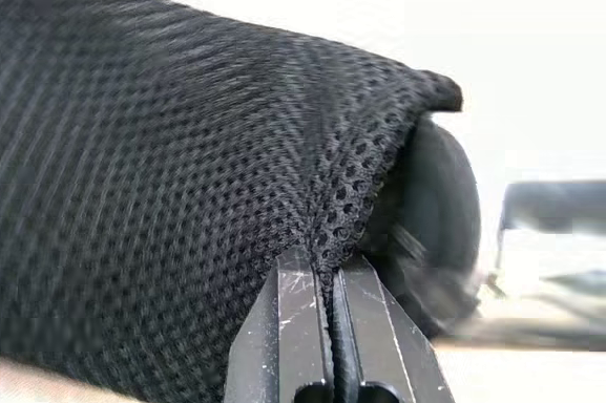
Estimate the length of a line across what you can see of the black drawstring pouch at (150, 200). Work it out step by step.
Real size ≈ 10.0 cm
Endpoints: (95, 385), (207, 13)
Apparent size = √((207 - 95)² + (385 - 13)²) = 388 px
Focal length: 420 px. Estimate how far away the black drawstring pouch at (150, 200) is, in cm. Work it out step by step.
Depth = focal length · real size / apparent size = 420 · 10.0 / 388 = 10.8 cm
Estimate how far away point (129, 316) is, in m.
0.096
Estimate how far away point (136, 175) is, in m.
0.105
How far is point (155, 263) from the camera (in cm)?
9.9
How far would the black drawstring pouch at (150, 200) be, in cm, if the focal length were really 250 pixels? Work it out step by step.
Depth = focal length · real size / apparent size = 250 · 10.0 / 388 = 6.4 cm
